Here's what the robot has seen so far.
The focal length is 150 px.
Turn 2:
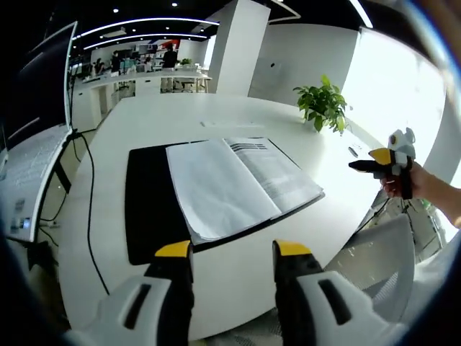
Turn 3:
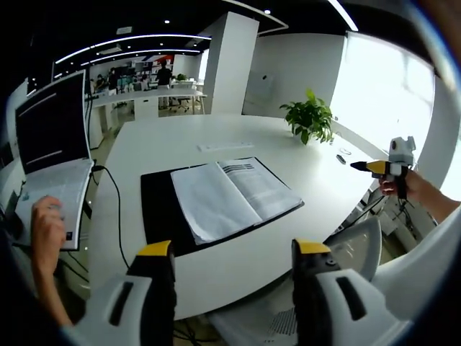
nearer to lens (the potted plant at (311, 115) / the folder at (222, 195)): the folder
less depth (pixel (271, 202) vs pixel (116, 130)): pixel (271, 202)
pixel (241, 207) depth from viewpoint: 0.424 metres
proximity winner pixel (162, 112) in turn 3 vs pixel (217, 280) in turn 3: pixel (217, 280) in turn 3
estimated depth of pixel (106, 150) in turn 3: 1.867 metres
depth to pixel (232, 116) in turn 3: 1.248 metres
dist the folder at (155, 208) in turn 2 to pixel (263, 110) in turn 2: 0.909 metres
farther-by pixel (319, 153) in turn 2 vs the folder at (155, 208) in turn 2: 0.356 metres
